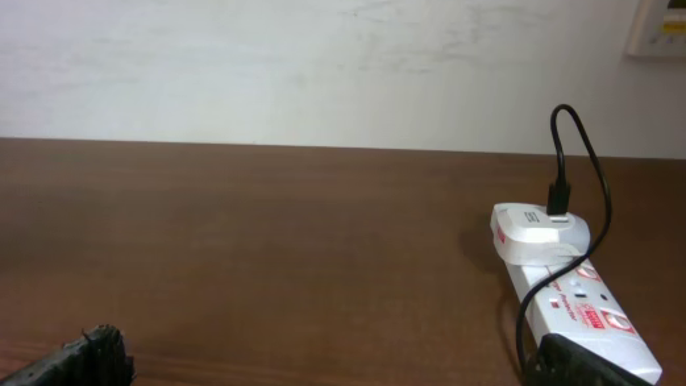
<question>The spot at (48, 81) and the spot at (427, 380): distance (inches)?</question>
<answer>25.2 in</answer>
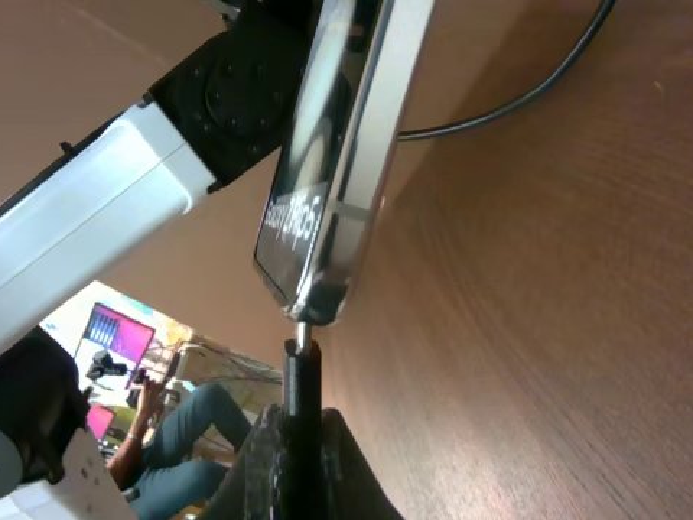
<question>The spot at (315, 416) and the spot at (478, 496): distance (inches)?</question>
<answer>13.2 in</answer>
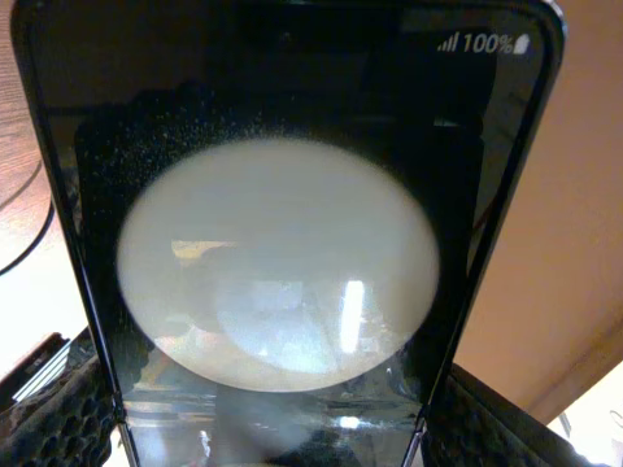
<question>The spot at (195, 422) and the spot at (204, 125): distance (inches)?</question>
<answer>2.6 in</answer>
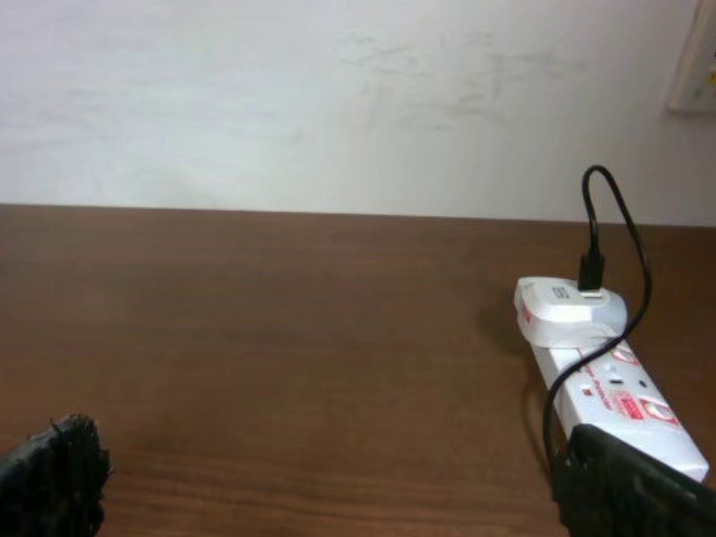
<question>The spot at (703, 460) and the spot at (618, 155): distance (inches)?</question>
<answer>15.7 in</answer>
